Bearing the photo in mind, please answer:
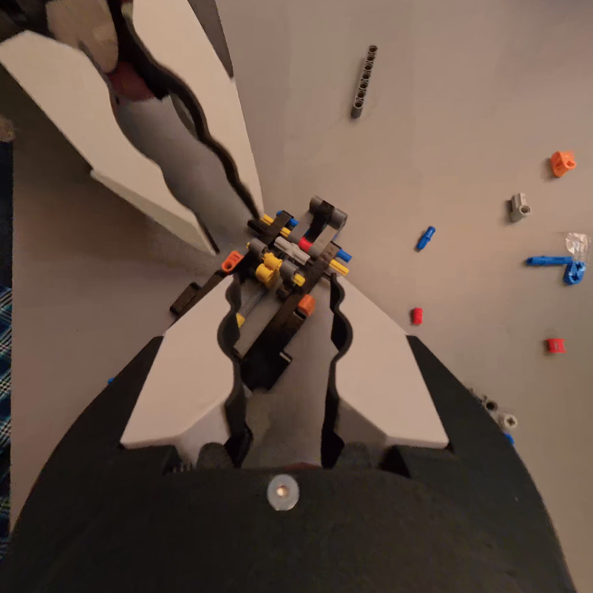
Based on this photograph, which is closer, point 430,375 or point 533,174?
point 430,375

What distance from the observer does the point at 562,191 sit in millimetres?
192

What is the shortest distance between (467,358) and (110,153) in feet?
0.694

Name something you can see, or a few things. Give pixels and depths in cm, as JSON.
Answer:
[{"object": "assembly", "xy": [288, 259], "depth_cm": 16.8}]

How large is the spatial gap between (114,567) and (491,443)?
0.075 metres

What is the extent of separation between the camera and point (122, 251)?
0.591ft

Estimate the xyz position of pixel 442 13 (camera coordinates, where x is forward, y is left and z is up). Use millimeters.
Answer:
(223, -113, 220)

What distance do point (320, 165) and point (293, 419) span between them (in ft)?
0.555

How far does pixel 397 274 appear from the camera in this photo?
179mm

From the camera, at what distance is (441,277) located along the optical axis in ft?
0.587

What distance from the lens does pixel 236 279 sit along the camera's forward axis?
124 mm

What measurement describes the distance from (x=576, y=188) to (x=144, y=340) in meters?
0.300

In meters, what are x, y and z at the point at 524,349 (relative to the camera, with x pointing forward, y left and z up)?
(0.170, -0.137, -0.032)

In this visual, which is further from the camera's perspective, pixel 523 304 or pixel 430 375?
pixel 523 304

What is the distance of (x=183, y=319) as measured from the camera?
9.7 centimetres

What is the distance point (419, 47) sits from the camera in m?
0.217

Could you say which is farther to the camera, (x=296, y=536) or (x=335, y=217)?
(x=335, y=217)

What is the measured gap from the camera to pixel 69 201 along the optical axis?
0.187 metres
